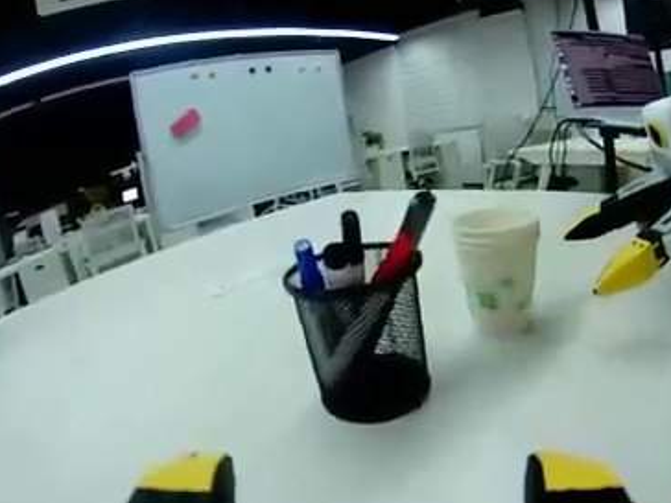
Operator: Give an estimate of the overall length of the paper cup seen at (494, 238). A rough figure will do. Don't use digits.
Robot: one hundred ten millimetres
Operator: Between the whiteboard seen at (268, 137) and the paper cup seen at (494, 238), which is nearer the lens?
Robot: the paper cup
